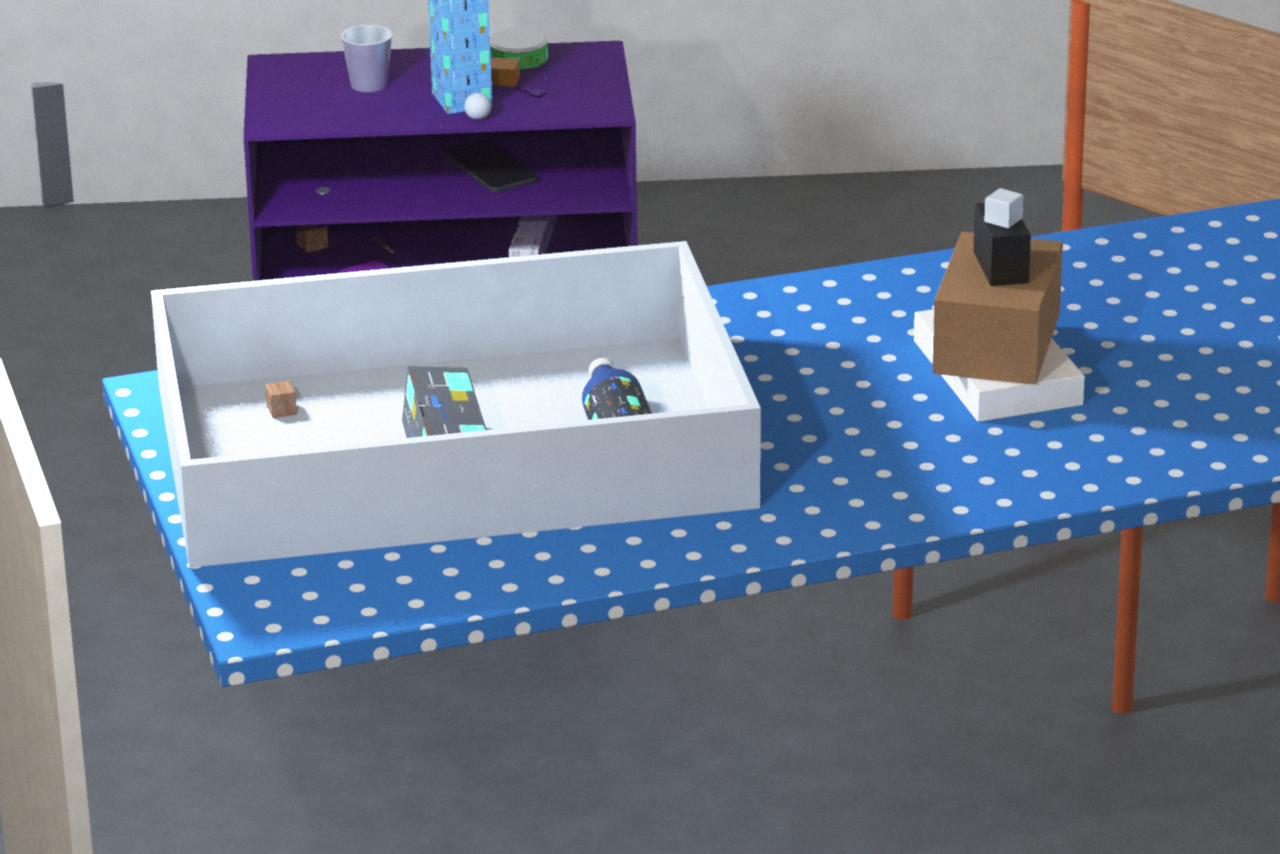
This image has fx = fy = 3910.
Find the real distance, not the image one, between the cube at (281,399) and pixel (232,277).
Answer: 2.29 m
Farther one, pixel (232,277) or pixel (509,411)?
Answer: pixel (232,277)
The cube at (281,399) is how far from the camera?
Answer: 4.28 m
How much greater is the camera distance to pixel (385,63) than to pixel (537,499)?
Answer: 1.49 m
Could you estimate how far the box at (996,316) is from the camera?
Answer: 4.24 m
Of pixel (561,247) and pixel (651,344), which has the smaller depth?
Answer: pixel (651,344)
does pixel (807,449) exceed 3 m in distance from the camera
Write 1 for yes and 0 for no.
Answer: 1
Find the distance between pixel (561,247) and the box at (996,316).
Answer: 1.57 m
